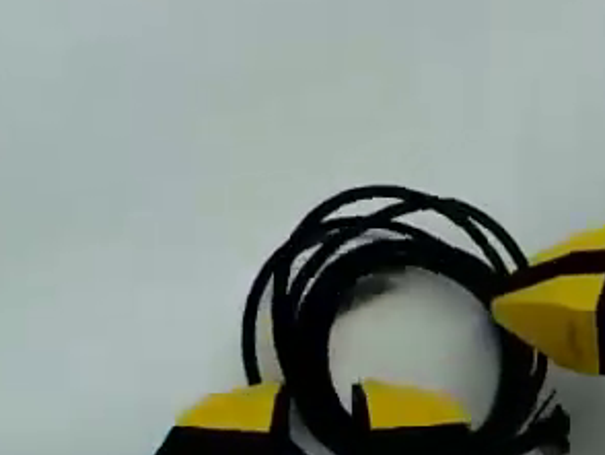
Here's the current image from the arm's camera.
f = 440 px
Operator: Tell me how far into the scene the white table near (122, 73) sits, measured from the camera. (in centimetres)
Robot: 19.8
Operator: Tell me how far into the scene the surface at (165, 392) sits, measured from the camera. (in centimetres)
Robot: 13.5
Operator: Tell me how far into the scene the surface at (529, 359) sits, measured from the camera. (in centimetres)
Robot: 15.0
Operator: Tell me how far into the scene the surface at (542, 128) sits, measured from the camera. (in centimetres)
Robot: 23.8
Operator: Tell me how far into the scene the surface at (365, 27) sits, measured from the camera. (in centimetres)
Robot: 25.1
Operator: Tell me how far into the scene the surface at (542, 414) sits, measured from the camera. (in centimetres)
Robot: 15.2
